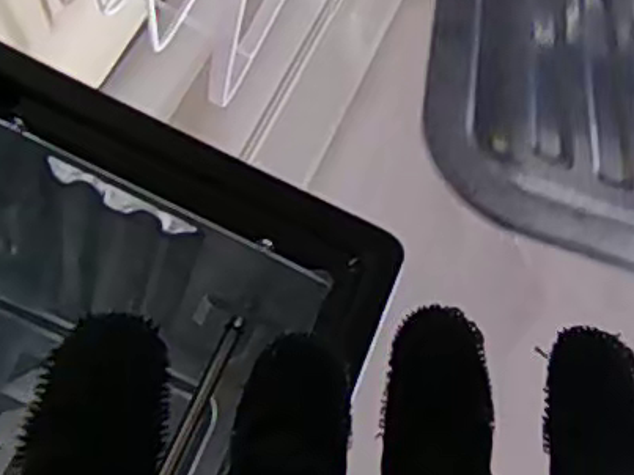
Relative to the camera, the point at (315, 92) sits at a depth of 68.8 cm.
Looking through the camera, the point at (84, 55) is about 49.7 cm away.
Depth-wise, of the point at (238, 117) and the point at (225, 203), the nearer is the point at (225, 203).
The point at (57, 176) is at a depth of 31.3 cm.
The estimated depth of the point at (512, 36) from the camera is 16.0 cm.
